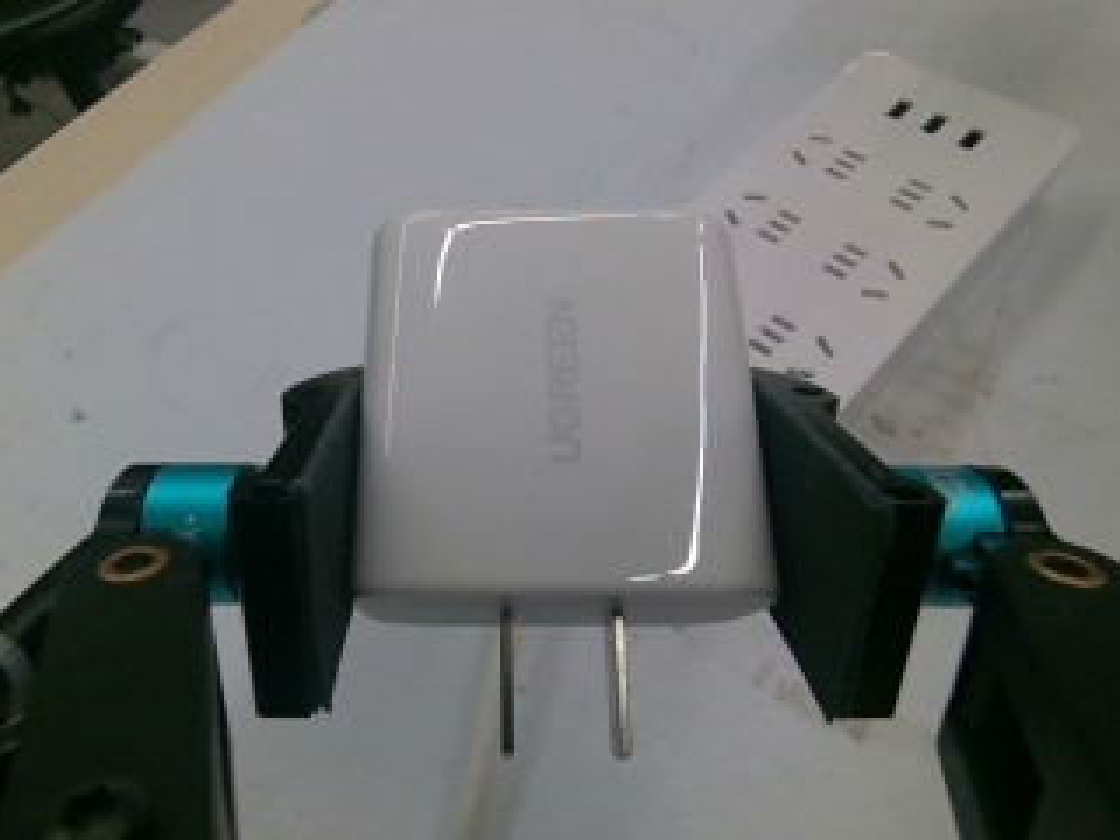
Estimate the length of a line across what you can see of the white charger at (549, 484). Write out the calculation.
Physical size ≈ 5.1 cm
Edges: (362, 484), (761, 484)
Size in pixels = 761 - 362 = 399 px
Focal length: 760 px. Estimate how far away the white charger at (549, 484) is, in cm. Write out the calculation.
Distance from the camera = focal length * physical size / size in pixels = 760 * 5.1 / 399 = 9.7 cm
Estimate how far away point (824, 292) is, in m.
0.242
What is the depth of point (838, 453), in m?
0.083
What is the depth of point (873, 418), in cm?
24.7
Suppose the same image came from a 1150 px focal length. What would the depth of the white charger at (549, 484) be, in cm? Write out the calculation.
Distance from the camera = focal length * physical size / size in pixels = 1150 * 5.1 / 399 = 14.7 cm
